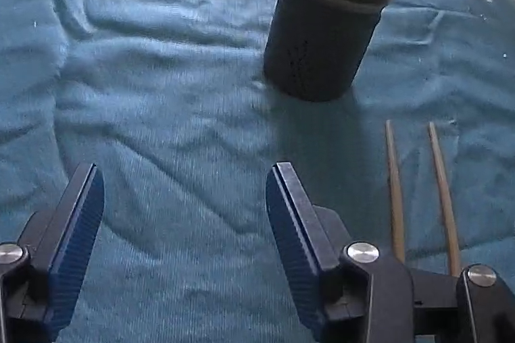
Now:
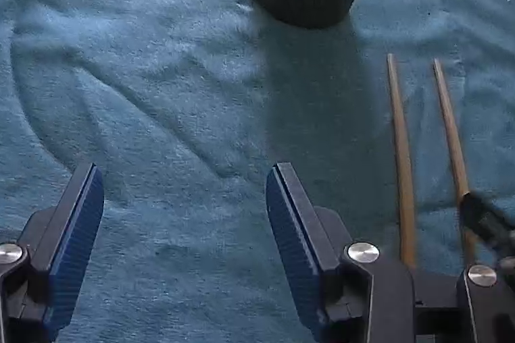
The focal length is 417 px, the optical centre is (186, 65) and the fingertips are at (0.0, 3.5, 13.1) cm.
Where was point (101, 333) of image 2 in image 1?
out of view
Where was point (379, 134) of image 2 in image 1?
[376, 193]
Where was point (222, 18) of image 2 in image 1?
[238, 95]
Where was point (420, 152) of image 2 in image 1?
[414, 206]
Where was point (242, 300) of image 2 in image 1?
[255, 333]
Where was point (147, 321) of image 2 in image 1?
out of view
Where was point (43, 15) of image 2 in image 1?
[82, 93]
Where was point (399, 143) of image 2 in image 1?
[394, 200]
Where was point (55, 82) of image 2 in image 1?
[96, 152]
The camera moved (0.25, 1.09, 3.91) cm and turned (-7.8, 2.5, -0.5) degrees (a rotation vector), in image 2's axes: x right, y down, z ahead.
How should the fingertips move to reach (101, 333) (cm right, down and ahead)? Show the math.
Same point in image 1: out of view, so can't triangulate
Depth ≈ 13.9 cm
Right of the camera ≈ -3.4 cm
Down from the camera ≈ 10.7 cm
From the fingertips = (right, down, depth) - fingertips = (-3.4, 10.7, 13.9) - (0.0, 3.5, 13.1) = (-3.4, 7.2, 0.8) cm
Between the fingers? no
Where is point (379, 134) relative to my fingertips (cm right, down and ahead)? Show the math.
Same point in image 1: (376, 193)
Lens distortion: too large to triangulate
Depth ≈ 21.8 cm
Right of the camera ≈ 11.1 cm
Down from the camera ≈ 3.9 cm
From the fingertips = (right, down, depth) - fingertips = (11.1, 3.9, 21.8) - (0.0, 3.5, 13.1) = (11.1, 0.4, 8.7) cm
Between the fingers? no
